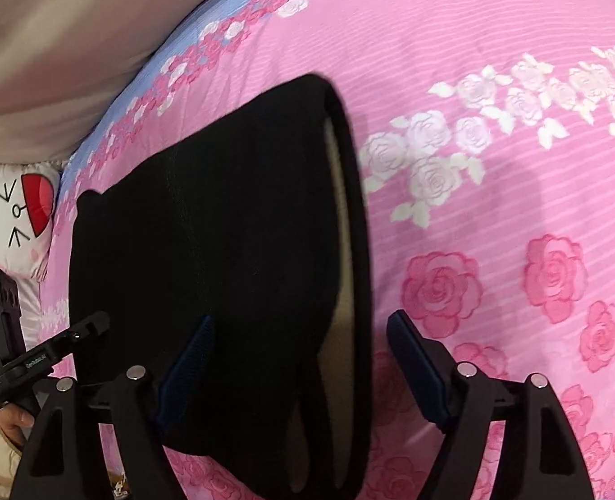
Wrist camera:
the point at <172, 210> depth	15.8 cm.
nearer item, the point at <231, 336> vs the point at <499, 230>	The point at <499, 230>.
the point at <115, 149> range from camera	33.9 cm.
nearer of the point at <421, 273> and the point at <325, 68>	The point at <421, 273>.
